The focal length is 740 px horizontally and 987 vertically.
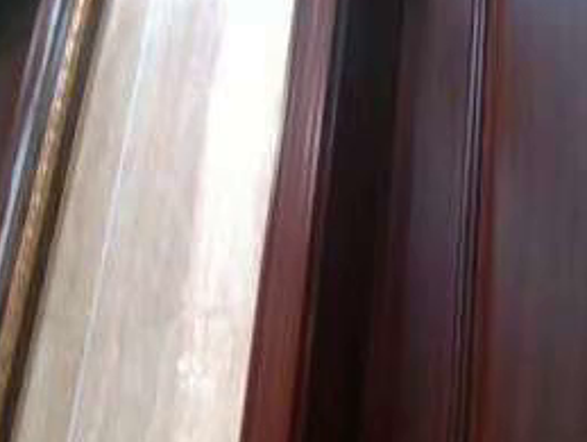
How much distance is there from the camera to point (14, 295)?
99.9cm

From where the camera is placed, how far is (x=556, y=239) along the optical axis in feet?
2.358

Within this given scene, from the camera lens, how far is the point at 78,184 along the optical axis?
1.131m

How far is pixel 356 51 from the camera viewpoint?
0.904 m

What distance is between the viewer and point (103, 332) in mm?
1076

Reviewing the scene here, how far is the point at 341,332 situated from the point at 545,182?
25.2 cm

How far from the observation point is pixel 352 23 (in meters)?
0.905

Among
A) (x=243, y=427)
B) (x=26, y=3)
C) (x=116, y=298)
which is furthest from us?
(x=26, y=3)

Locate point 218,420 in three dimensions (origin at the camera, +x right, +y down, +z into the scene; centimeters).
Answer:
(-8.4, 17.1, 84.2)

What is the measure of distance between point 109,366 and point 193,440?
225 millimetres

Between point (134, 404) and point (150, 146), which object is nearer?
point (134, 404)

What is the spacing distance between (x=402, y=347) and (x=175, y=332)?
1.004 feet

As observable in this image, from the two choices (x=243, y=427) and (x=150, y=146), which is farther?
(x=150, y=146)

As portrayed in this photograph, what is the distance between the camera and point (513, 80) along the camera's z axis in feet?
2.692

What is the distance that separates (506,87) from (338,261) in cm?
24.2

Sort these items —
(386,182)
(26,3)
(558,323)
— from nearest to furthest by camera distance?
1. (558,323)
2. (386,182)
3. (26,3)

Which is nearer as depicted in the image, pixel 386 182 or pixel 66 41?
pixel 386 182

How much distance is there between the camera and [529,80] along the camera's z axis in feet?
2.641

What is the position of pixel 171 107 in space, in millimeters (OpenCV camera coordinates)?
(-178, -124, 1131)

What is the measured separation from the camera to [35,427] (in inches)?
40.57

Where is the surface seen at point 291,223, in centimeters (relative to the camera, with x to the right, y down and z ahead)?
(-0.1, 0.3, 83.0)

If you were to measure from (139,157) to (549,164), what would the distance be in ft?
2.112

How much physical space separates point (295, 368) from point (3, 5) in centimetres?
151.5
